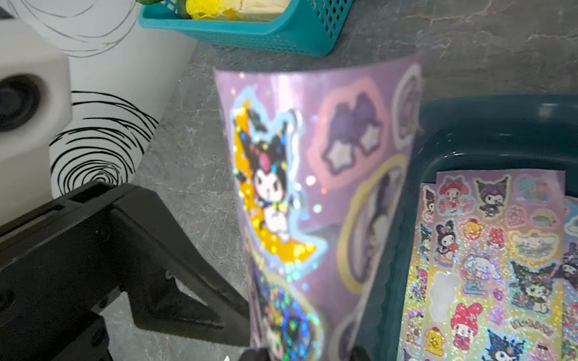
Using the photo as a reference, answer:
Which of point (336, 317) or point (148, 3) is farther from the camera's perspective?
point (148, 3)

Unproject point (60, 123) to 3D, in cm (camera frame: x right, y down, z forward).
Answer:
(-7.9, -1.9, 12.6)

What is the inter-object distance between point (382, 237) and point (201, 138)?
0.50 m

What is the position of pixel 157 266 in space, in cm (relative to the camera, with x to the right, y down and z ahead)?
(-6.0, 3.6, 16.7)

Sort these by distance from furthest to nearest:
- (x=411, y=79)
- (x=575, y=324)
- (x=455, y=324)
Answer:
(x=455, y=324)
(x=575, y=324)
(x=411, y=79)

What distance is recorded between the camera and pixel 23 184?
5.47 inches

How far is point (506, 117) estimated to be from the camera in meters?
0.24

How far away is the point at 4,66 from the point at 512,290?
0.29 m

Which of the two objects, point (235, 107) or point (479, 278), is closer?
point (235, 107)

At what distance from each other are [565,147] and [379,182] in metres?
0.25

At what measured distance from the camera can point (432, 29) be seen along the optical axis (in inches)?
13.37

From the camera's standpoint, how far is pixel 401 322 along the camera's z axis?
29.0cm

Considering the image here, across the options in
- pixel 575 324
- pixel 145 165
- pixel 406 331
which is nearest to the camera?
pixel 575 324

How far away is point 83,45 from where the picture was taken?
590 millimetres

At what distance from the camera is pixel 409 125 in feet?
0.21

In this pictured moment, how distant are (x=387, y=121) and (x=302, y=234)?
0.02m

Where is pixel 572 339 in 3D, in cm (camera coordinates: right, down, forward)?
(18.1, 9.4, 22.2)

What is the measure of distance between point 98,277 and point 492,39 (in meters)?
0.34

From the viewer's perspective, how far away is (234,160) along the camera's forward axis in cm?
6.8

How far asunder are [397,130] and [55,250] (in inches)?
5.42

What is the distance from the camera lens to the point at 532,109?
0.22m

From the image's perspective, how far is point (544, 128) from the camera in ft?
0.75

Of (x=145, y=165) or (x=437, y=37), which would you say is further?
(x=145, y=165)
